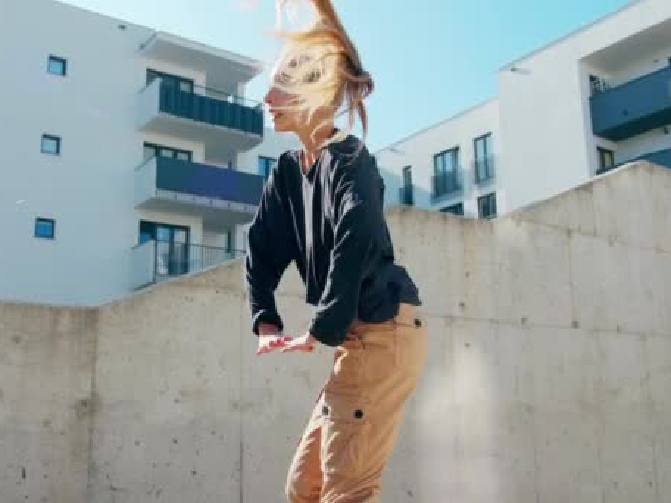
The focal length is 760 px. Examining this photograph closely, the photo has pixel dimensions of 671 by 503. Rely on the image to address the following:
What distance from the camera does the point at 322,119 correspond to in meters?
2.26

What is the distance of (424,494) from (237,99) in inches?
859

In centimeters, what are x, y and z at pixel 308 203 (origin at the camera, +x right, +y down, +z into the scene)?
(-8, -14, 227)

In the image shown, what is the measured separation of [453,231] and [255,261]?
4.75 m

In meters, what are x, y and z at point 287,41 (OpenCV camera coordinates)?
(-0.14, -0.62, 2.24)

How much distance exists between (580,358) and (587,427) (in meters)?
0.68

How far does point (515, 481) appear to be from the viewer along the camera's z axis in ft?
22.4

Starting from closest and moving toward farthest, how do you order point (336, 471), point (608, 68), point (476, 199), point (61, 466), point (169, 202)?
point (336, 471) < point (61, 466) < point (169, 202) < point (608, 68) < point (476, 199)

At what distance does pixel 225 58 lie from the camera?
82.6ft

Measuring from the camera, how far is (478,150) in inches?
1395

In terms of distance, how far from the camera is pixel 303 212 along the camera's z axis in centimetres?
237

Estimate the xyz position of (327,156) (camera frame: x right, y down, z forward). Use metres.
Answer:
(-0.02, -0.27, 2.17)

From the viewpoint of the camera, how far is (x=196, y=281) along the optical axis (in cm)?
534

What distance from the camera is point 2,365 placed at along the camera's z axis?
180 inches

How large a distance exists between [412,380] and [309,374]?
3.72 m

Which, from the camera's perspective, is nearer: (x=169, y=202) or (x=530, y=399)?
(x=530, y=399)

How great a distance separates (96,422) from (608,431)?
5.24 m

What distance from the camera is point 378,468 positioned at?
204 cm

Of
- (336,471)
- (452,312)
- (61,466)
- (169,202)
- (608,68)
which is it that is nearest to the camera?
(336,471)

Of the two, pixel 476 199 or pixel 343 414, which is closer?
pixel 343 414

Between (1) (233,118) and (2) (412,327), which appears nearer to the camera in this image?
(2) (412,327)

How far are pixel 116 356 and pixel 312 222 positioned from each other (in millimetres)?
3120

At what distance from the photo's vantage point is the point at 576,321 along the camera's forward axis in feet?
25.8
